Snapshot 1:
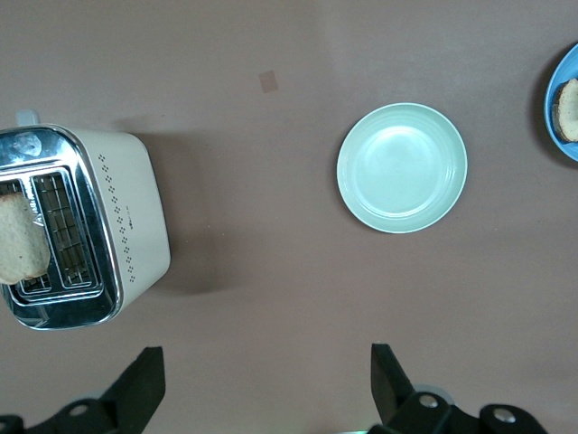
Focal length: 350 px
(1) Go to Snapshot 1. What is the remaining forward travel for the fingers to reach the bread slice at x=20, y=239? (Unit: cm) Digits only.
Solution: 25.0
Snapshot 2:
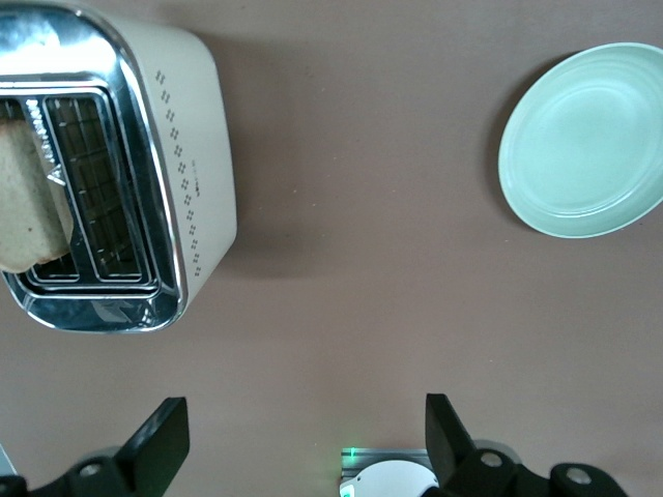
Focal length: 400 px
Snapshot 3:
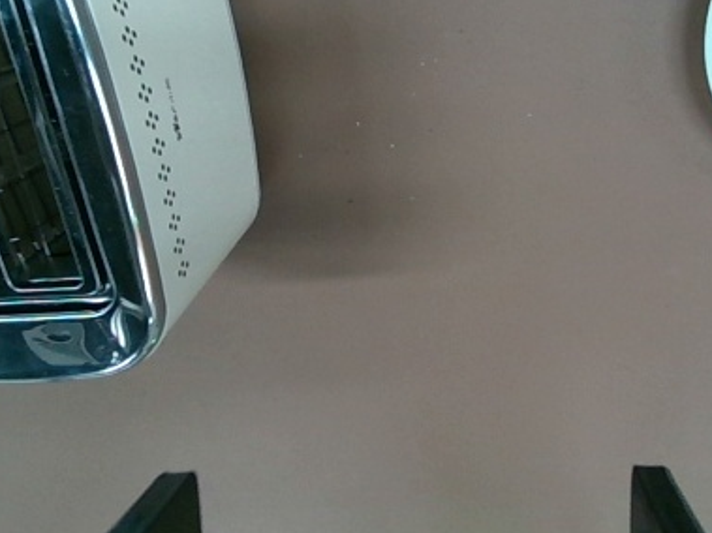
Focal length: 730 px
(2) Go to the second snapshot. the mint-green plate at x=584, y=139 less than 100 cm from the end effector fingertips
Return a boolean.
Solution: True
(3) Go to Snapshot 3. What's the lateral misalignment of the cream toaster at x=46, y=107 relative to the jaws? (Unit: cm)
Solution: 17.0 to the left
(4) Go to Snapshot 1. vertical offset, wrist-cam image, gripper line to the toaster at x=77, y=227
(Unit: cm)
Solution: 3.2 up
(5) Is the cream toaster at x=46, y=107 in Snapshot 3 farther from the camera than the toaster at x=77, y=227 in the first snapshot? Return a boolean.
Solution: False
